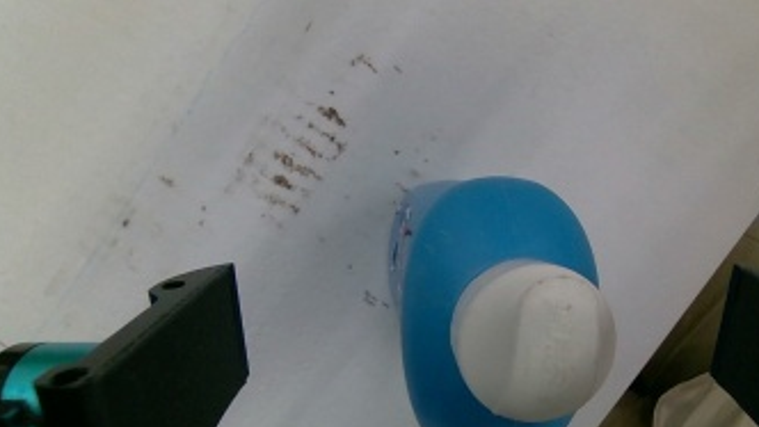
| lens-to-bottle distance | 3.8 inches |
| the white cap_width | 1.3 inches |
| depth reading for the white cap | 3.6 inches |
